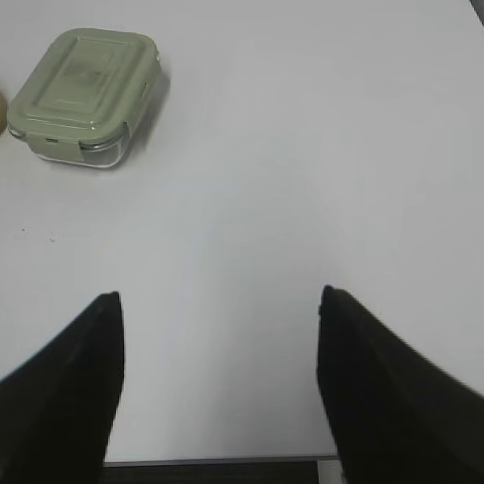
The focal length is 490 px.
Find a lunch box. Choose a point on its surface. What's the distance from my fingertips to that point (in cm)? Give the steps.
Where the fingertips would meet: pixel (220, 327), depth ≈ 12.1 cm
Lunch box: pixel (87, 93), depth ≈ 40.4 cm
Forward = object depth - fingertip depth = 40.4 - 12.1 = 28.3 cm
Right of the fingertips ≈ -11.1 cm
Down from the fingertips ≈ -13.1 cm
Straight-line distance = sqrt(forward^2 + right^2 + down^2) = sqrt(28.3^2 + (-11.1)^2 + (-13.1)^2) = 33.1 cm
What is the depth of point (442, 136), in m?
0.440
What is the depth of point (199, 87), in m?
0.483
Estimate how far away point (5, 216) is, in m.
0.403
